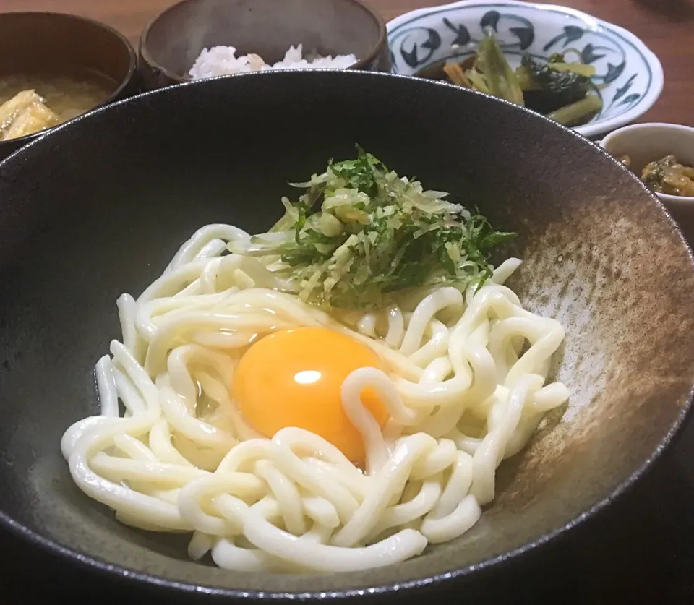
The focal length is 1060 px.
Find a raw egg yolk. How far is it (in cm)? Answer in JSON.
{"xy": [304, 385], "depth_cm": 27.9}
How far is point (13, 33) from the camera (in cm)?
38.9
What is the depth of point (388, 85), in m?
0.326
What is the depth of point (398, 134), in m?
0.330
